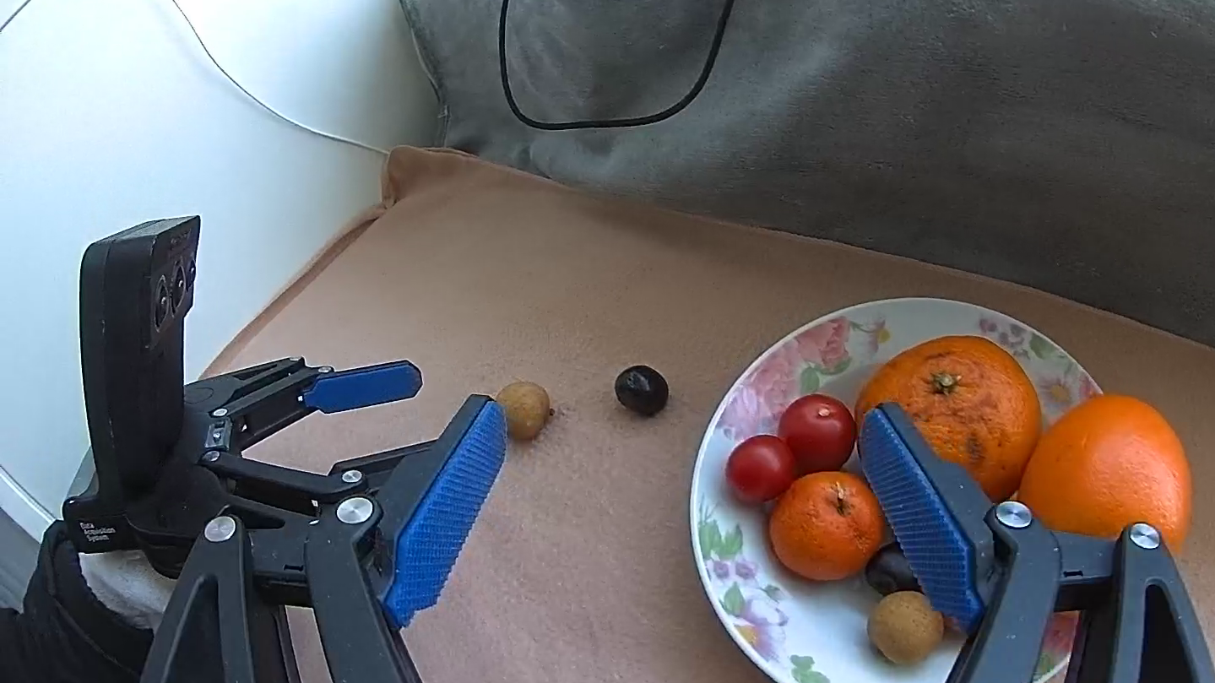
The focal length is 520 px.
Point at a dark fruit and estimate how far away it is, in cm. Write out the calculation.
Position in the image: (640, 387)
Edge pixels: (622, 370), (661, 409)
Span in the image = sqrt((661 - 622)^2 + (409 - 370)^2) = 55 px
Physical span ≈ 2.6 cm
Depth = focal length * physical span / span in the image = 520 * 2.6 / 55 = 24.6 cm
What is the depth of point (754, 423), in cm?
20.2
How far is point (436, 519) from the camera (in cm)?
7.5
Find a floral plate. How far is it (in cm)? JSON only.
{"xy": [804, 634], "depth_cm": 13.8}
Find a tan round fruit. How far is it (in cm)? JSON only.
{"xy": [903, 626], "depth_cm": 12.3}
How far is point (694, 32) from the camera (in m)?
0.25
